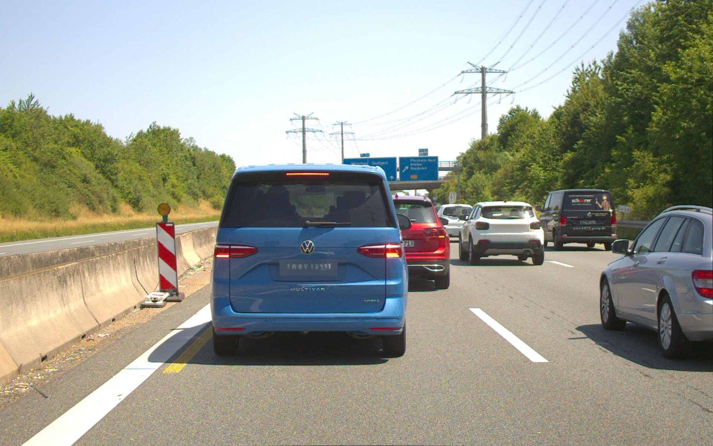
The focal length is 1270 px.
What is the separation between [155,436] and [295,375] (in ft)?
10.0

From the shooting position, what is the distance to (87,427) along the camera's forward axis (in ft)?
27.8

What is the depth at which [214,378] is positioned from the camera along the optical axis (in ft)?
35.9

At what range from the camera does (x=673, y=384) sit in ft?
35.0

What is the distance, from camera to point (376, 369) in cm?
1154

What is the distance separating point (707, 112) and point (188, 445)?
47.5m

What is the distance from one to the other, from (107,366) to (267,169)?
236 cm

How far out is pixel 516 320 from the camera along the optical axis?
53.0 ft

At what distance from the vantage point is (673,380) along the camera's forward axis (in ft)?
35.5

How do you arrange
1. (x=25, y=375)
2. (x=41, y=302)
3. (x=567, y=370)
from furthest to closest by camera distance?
(x=41, y=302)
(x=567, y=370)
(x=25, y=375)

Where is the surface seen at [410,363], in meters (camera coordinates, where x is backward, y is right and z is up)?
(-12.07, 0.53, -1.37)

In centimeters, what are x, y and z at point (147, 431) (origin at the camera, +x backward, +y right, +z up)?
(-841, -136, -140)

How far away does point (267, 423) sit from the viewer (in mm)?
8704

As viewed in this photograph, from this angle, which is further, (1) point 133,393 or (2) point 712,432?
(1) point 133,393

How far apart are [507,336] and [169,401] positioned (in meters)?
5.59

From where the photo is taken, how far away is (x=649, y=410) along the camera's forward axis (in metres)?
9.25

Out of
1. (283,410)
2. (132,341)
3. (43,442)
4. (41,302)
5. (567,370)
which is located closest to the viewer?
(43,442)

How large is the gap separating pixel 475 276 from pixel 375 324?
45.9 feet

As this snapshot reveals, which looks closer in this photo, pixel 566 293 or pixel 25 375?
pixel 25 375

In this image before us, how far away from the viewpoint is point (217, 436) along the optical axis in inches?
323

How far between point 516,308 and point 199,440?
1038cm

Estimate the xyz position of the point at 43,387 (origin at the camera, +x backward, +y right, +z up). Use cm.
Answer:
(-1031, -252, -136)

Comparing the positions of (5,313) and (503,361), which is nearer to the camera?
(5,313)
